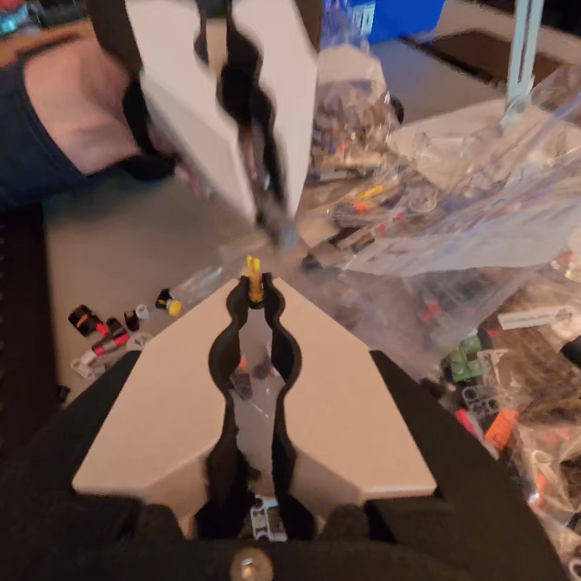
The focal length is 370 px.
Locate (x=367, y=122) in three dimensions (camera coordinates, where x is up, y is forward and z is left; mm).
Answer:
(151, 361, -67)

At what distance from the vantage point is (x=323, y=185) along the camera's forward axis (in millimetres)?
349

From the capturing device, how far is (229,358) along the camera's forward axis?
101mm

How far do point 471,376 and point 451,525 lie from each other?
0.164m

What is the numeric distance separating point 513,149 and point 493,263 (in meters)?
0.131

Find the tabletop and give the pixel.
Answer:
(124, 236)

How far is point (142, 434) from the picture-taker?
6.8 centimetres

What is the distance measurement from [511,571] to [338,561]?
0.026m

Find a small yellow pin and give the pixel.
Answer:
(254, 279)

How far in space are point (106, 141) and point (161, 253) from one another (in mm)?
91

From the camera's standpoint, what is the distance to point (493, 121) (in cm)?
41.0

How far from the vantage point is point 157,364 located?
86 millimetres

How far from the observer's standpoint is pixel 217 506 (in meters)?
0.174

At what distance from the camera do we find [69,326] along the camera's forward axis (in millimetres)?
249

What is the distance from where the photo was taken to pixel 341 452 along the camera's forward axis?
0.069 metres

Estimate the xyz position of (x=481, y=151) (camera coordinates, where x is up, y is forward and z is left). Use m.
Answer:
(0.096, 0.287, -0.133)
